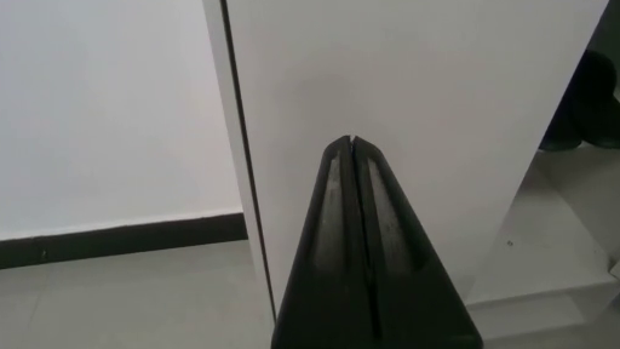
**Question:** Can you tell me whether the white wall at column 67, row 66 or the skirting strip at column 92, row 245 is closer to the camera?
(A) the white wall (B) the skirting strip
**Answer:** A

